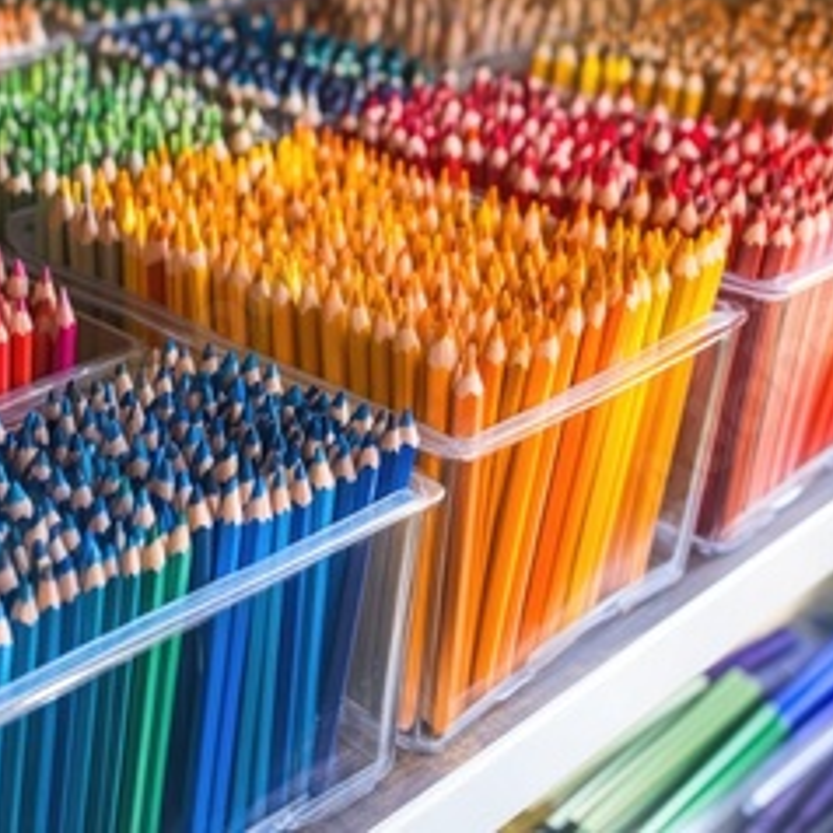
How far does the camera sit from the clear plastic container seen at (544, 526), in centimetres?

69.4 centimetres.

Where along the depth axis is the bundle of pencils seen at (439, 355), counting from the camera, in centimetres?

65.0 centimetres.

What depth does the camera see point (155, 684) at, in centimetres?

59.9 centimetres.

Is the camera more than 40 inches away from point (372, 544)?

No.

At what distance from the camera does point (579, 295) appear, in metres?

0.683 metres.

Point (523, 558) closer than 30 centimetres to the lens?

No.

